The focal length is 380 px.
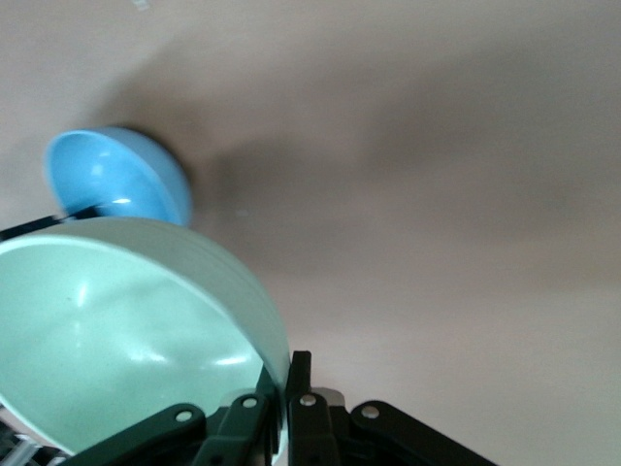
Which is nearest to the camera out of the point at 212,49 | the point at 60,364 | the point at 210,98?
the point at 60,364

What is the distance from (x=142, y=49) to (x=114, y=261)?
205 mm

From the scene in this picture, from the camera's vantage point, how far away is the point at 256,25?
265 mm

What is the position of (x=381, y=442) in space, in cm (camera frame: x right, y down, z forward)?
(1.8, 5.5, 9.9)

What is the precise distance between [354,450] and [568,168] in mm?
241

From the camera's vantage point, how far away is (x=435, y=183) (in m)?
0.289

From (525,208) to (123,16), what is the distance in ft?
1.124

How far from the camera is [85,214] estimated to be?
0.367 meters

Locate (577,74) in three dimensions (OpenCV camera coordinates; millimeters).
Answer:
(158, -95, 221)

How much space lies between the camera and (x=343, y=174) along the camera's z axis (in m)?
0.310

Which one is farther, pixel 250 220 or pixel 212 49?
pixel 250 220

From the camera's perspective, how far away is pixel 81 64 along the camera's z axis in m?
0.330

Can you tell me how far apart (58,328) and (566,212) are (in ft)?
1.065

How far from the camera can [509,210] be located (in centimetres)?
28.2

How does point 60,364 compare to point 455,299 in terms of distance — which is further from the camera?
point 455,299

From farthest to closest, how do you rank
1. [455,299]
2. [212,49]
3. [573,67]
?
1. [455,299]
2. [212,49]
3. [573,67]

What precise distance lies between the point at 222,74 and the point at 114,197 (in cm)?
17.1

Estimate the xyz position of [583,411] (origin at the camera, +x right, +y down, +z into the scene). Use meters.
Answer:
(0.272, 0.177, 0.374)

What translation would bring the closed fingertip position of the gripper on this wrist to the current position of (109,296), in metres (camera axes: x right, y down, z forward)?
(-0.094, -0.028, 0.029)

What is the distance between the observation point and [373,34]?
0.244m

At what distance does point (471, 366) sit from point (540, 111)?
0.867ft

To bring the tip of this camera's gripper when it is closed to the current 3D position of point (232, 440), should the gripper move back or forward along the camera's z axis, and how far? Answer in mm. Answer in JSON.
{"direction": "back", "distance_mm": 72}

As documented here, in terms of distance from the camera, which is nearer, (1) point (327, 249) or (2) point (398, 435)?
(2) point (398, 435)

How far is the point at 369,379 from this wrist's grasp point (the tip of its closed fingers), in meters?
0.324

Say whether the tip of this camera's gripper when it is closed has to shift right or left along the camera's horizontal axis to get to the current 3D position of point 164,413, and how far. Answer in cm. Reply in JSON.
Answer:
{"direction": "left", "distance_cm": 3.3}

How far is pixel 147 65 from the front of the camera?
31.0cm

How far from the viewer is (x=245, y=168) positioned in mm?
338
